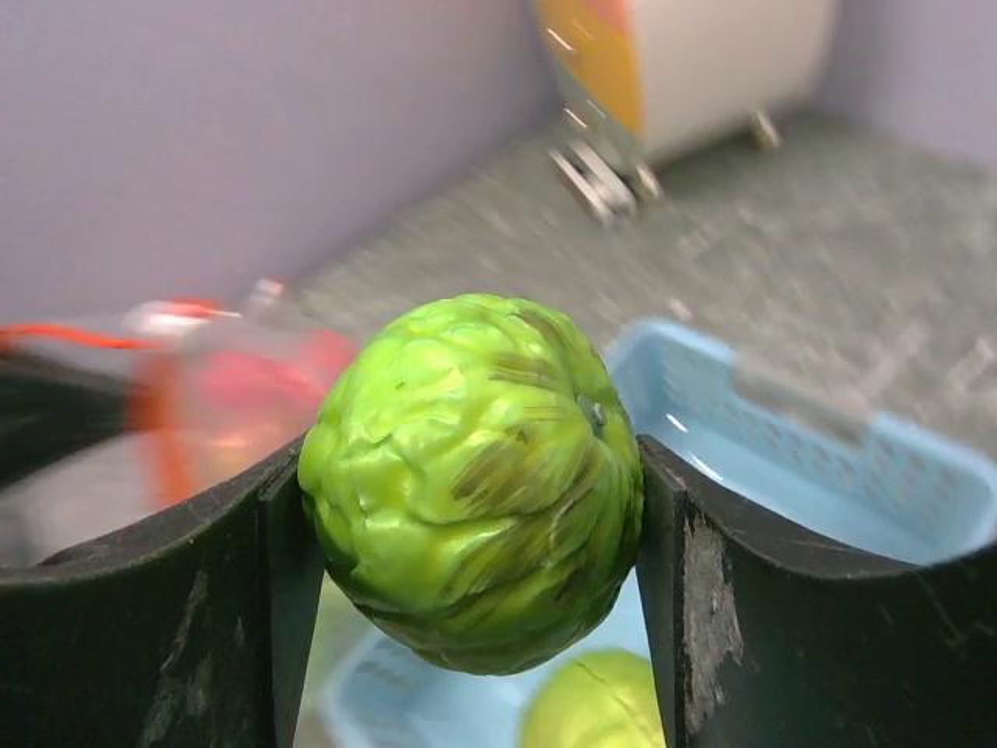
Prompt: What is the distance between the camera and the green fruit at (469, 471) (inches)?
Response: 3.8 inches.

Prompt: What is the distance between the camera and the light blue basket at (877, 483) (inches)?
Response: 13.5 inches.

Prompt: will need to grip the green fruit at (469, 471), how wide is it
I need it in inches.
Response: 2.5 inches.

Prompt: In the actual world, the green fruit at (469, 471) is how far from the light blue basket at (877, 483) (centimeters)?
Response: 32.9 centimeters.

